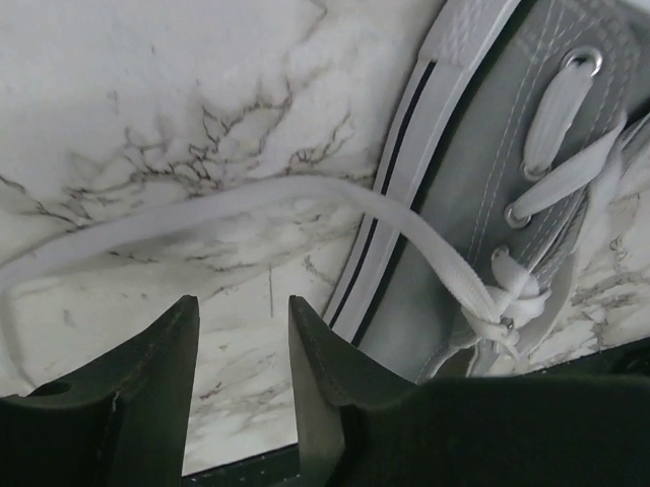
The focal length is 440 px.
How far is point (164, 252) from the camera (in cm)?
16.5
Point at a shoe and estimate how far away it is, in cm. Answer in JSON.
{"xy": [548, 81], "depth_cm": 12.4}
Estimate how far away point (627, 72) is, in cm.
12.1
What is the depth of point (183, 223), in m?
0.16
